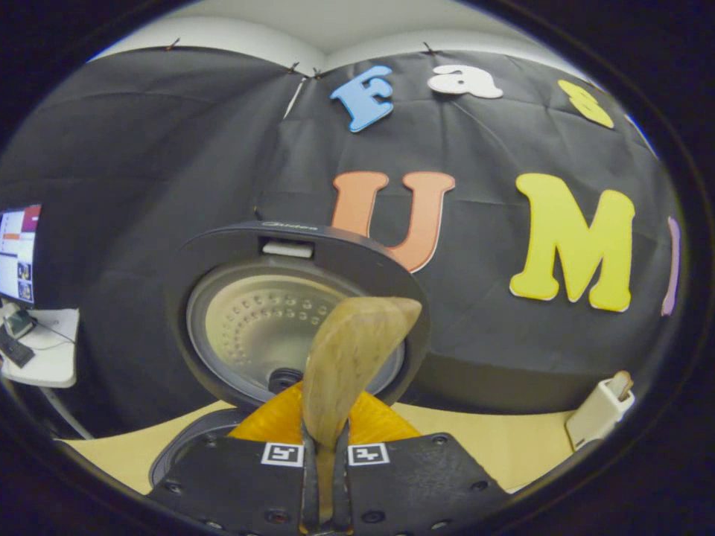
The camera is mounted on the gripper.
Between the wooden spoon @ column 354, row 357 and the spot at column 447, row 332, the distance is 493 mm.
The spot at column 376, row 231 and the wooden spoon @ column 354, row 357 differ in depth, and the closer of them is the wooden spoon @ column 354, row 357.
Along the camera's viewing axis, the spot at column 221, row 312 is 155 mm out.
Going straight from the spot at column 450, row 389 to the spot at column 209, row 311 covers 576 mm.
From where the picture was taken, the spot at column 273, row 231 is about 117 mm away.
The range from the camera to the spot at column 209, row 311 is 153 mm.
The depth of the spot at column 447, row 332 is 510 mm.
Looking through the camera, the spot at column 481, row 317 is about 479 mm away.
